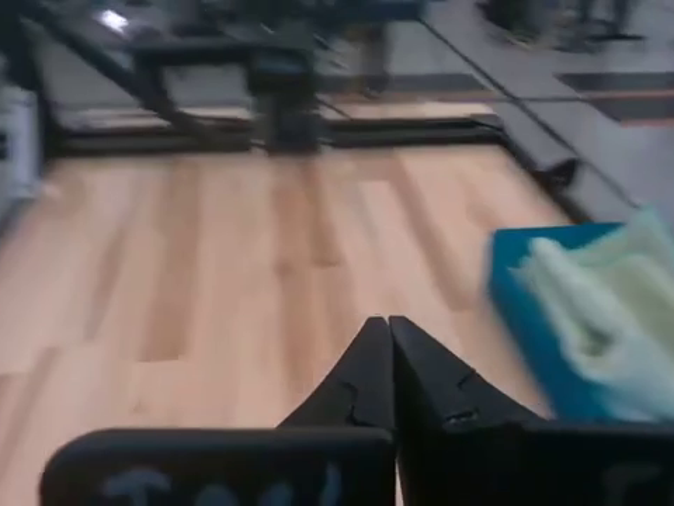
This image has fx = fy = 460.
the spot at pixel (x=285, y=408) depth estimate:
15.1 inches
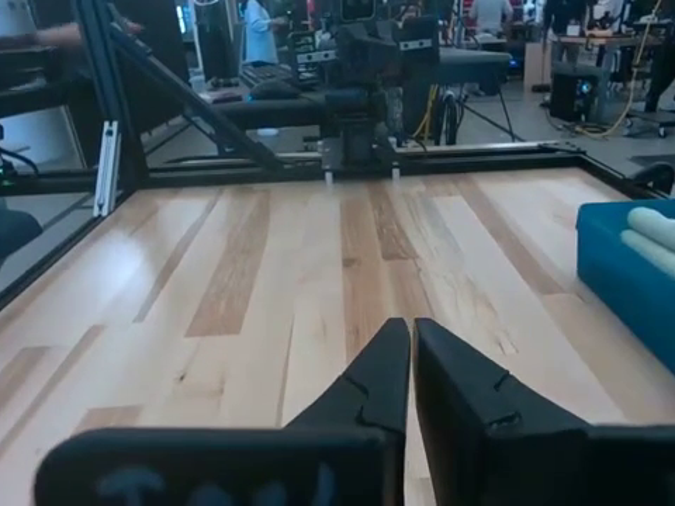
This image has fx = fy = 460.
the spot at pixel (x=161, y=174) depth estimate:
30.2 inches
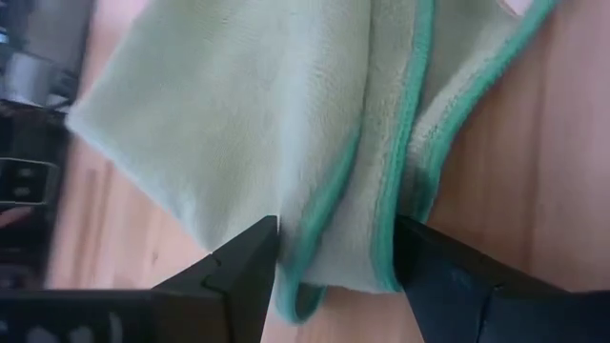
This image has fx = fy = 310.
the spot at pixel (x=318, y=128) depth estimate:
4.0 inches
